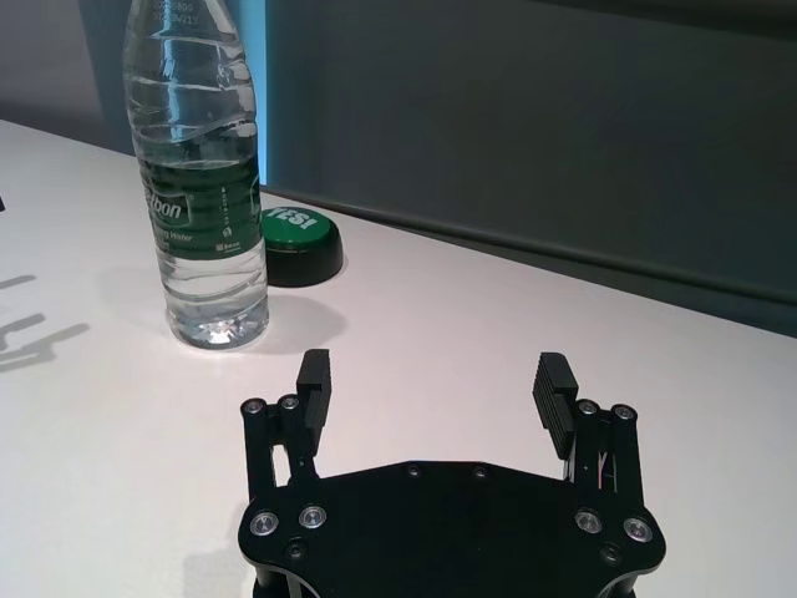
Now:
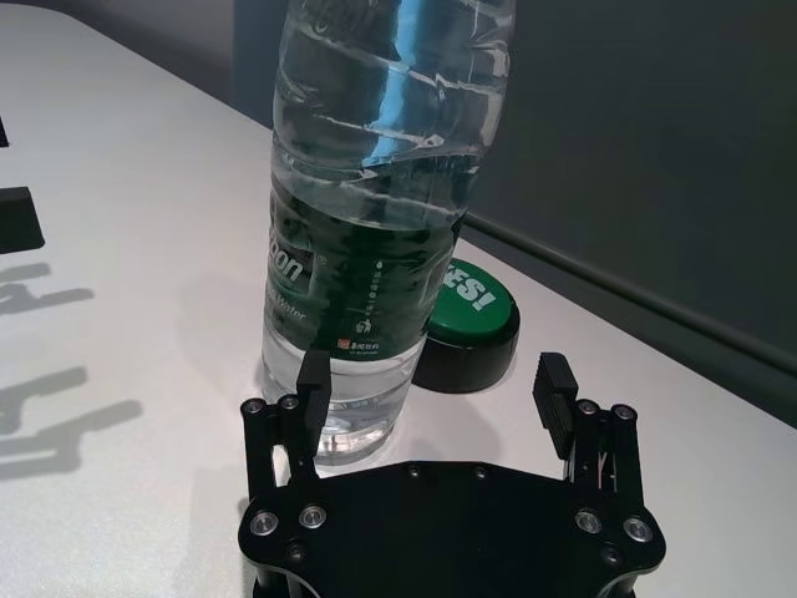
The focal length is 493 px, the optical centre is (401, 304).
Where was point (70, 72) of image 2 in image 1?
out of view
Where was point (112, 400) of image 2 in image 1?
[67, 325]
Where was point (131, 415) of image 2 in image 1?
[82, 330]
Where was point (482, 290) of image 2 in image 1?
[307, 218]
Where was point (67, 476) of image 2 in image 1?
[49, 362]
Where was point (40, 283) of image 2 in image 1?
out of view
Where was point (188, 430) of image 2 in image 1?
[123, 330]
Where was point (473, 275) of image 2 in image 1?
[300, 211]
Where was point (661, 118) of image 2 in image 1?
[462, 98]
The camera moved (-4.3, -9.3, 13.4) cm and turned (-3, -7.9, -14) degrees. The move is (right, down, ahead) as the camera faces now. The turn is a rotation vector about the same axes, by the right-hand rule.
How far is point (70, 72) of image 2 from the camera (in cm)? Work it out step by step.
In image 1: out of view, so can't triangulate
Depth by eye ≈ 45.2 cm
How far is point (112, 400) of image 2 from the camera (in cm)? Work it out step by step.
In image 1: (67, 325)
Lens distortion: small
With the camera's turn undone = (67, 325) rotated by (3, 7.9, 14) degrees = (164, 231)
Shift in y = 231 - 400 = -169 px
Pixels from centre = 231 - 304 = -73 px
Depth = (focal length · move down - pixels from centre · move ahead) / shift = (493 · (-9.3) - (-73) · 13.4) / (-169) = (-4584.9 - (-978.2)) / (-169) = -3606.7 / (-169) = 21.3 cm
